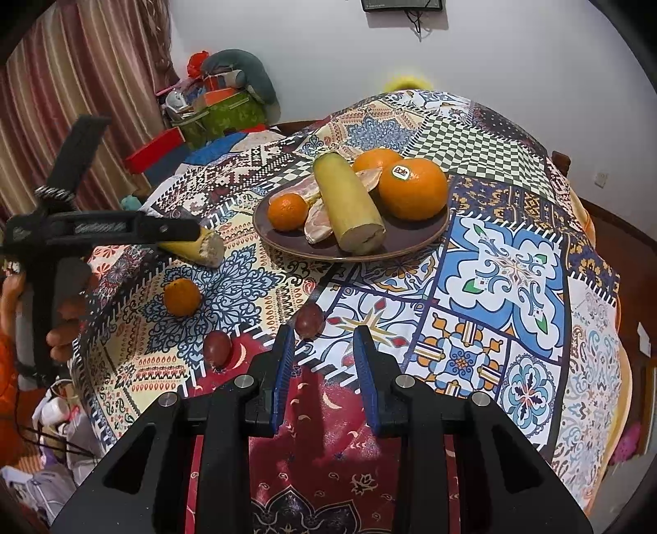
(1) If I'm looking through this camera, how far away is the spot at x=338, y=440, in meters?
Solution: 0.12
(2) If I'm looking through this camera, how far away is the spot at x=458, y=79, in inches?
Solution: 34
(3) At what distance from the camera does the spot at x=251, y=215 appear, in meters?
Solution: 0.28
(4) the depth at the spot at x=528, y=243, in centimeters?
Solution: 19
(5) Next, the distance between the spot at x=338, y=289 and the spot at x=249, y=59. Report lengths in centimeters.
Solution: 168
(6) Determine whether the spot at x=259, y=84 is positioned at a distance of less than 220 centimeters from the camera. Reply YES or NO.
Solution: YES
